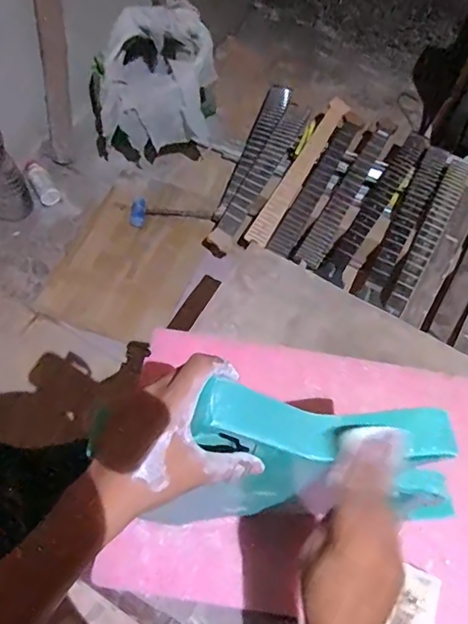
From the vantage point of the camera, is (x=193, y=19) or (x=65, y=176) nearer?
(x=193, y=19)

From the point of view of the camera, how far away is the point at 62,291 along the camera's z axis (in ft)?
4.054

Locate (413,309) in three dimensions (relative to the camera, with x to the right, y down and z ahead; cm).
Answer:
(41.3, -0.5, 116.3)

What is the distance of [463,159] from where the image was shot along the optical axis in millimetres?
1345

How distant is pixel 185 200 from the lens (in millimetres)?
1360

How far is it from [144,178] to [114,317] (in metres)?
0.438

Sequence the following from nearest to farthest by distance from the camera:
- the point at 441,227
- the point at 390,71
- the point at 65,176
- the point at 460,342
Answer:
1. the point at 460,342
2. the point at 441,227
3. the point at 65,176
4. the point at 390,71

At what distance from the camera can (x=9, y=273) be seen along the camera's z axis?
1224 millimetres

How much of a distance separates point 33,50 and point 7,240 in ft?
1.534

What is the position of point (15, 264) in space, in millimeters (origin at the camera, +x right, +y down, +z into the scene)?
(-531, -116, 1237)

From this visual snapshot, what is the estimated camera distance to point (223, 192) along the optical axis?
1.356 m

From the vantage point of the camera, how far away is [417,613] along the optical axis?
554 millimetres

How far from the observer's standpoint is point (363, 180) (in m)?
1.330

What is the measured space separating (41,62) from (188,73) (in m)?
0.391

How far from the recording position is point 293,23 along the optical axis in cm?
164.8

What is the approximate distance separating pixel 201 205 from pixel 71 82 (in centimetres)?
48.0

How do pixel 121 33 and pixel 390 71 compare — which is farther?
pixel 390 71

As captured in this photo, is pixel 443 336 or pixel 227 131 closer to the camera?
pixel 443 336

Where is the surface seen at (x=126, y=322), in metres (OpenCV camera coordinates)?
(-0.257, 0.025, 1.212)

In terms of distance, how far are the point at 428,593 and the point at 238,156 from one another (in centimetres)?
116.7

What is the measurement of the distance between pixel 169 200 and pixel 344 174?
1.536 feet

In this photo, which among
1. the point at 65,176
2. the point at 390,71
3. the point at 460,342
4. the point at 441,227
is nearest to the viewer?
the point at 460,342

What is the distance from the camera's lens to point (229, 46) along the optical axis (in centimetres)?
165.9
